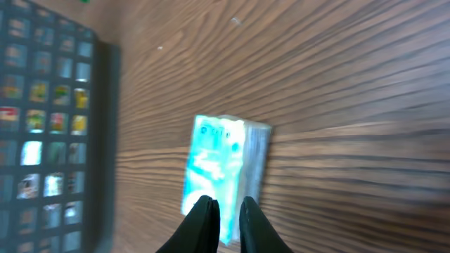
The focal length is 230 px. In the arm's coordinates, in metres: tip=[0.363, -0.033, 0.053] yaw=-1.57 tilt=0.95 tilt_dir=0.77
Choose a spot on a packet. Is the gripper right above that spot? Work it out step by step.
Packet: pixel (221, 165)
Where the gripper would land: (290, 195)
Error right in the image ≈ -0.031 m
Error up in the image ≈ 0.018 m
Image right, in the arm's axes = (cos(yaw), sin(yaw)) = (cos(-1.57), sin(-1.57)) = (0.001, -1.000)
Image up, in the arm's axes = (-sin(yaw), cos(yaw)) = (1.000, 0.001)
Move = error right * image right + error up * image up = -0.031 * (0.001, -1.000) + 0.018 * (1.000, 0.001) = (0.018, 0.031) m
Target = tip + move = (0.363, -0.033) + (0.018, 0.031) = (0.381, -0.002) m
Length of the move = sqrt(0.018^2 + 0.031^2) = 0.036 m
Lined up (within 0.02 m)? 0.036 >= 0.02, so no
